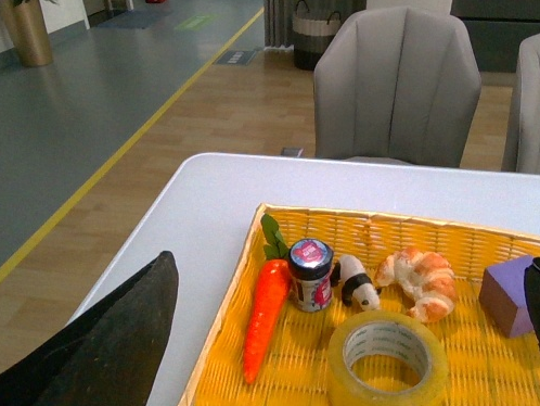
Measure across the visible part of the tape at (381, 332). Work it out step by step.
Actual size ≈ 10.6 cm
Edges: (328, 371), (447, 371)
Size in the image = 447 - 328 = 119 px
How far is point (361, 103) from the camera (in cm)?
122.5
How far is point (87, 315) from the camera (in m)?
0.077
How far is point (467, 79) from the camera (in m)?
1.061
